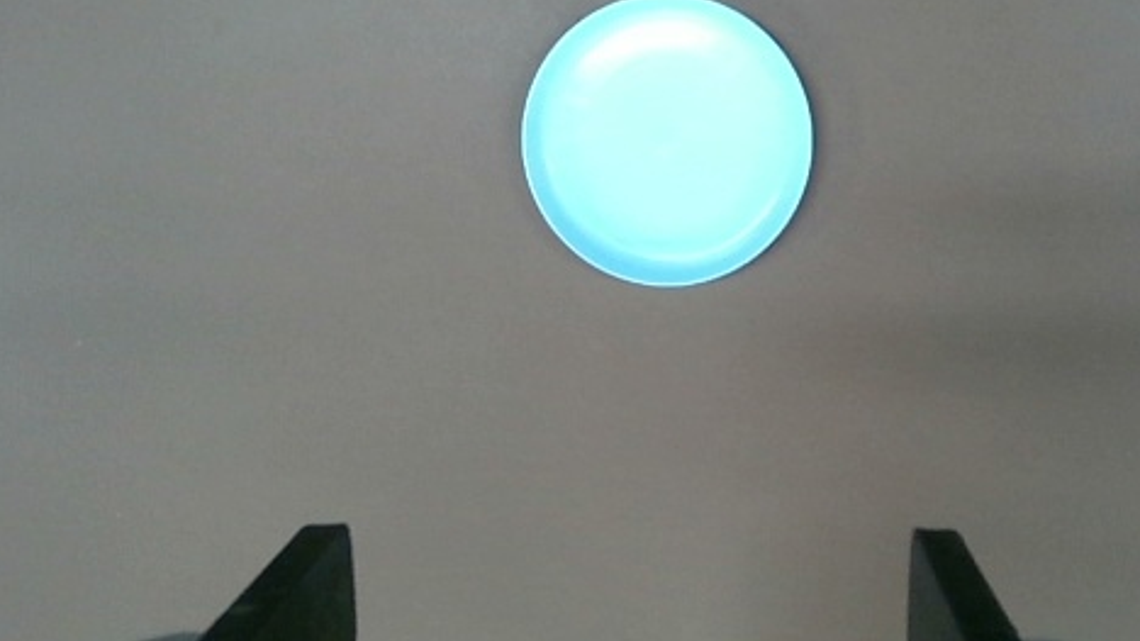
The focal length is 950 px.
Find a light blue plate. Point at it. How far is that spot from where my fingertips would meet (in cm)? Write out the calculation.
Where the fingertips would meet: at (630, 582), depth ≈ 16.4 cm
Light blue plate: at (668, 118), depth ≈ 61.0 cm
Ahead = object depth - fingertip depth = 61.0 - 16.4 = 44.6 cm
Right of the fingertips ≈ -0.3 cm
Down from the fingertips ≈ -13.1 cm
Total distance = √(ahead² + right² + down²) = √(44.6² + (-0.3)² + (-13.1)²) = 46.5 cm
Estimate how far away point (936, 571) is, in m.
0.14
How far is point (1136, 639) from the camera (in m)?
0.64
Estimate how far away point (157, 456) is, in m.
0.69
